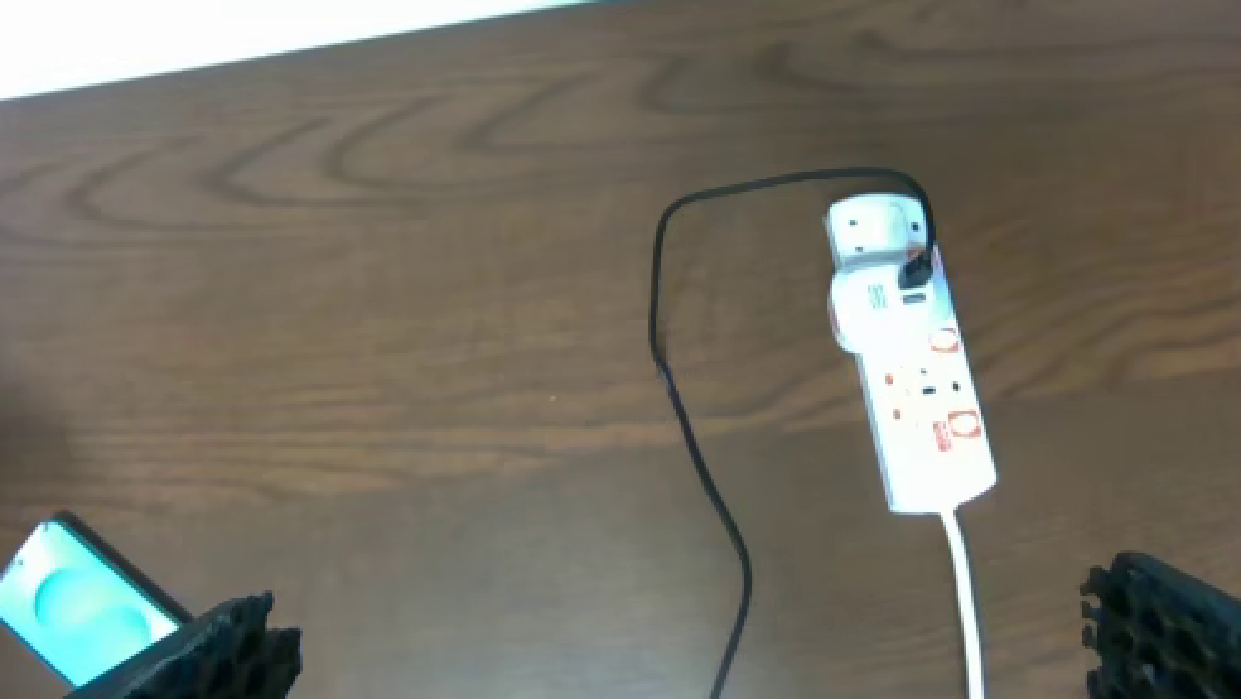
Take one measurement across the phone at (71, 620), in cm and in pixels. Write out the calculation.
True size ≈ 7.6 cm
Edges: (40, 657), (122, 561)
Size in the image = √((122 - 40)² + (657 - 561)²) = 126 px
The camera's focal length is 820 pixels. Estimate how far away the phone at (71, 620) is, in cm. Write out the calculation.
Depth = focal length · true size / size in the image = 820 · 7.6 / 126 = 49.5 cm
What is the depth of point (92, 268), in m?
0.60
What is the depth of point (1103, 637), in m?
0.09
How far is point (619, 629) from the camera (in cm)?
50.5
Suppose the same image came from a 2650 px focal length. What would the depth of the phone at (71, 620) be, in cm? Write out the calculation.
Depth = focal length · true size / size in the image = 2650 · 7.6 / 126 = 159.8 cm
